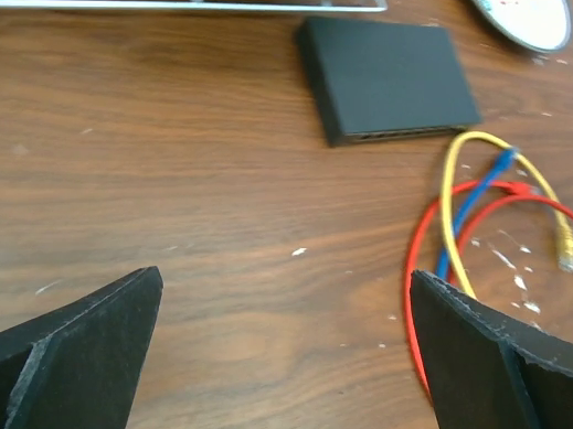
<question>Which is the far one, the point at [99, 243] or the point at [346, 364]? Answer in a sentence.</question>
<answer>The point at [346, 364] is further away.</answer>
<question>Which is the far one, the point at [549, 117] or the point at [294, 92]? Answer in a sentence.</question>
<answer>The point at [549, 117] is further away.</answer>
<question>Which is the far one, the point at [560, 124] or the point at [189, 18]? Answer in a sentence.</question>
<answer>The point at [560, 124] is further away.</answer>
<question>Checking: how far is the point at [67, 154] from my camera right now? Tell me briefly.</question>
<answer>Close to 24.8 centimeters.</answer>
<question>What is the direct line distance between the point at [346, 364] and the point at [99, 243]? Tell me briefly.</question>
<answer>Approximately 17.0 centimeters.</answer>
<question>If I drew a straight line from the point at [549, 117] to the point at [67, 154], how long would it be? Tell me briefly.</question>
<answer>Best guess: 49.6 centimeters.</answer>
